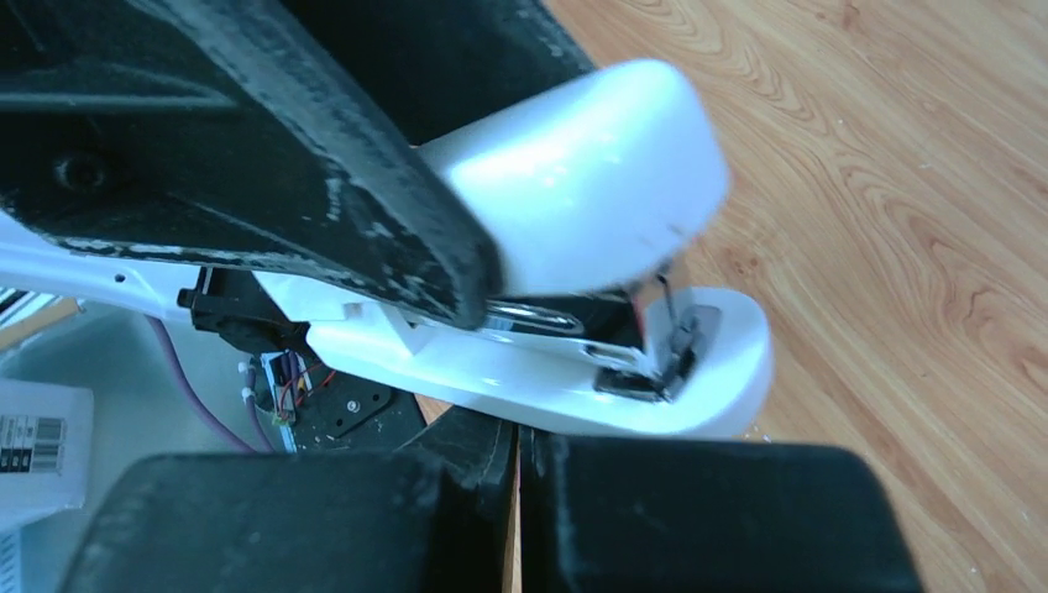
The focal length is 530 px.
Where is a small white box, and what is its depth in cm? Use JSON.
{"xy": [45, 410], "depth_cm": 52.4}
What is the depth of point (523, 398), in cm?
8.6
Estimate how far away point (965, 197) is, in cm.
34.6
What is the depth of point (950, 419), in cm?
31.1
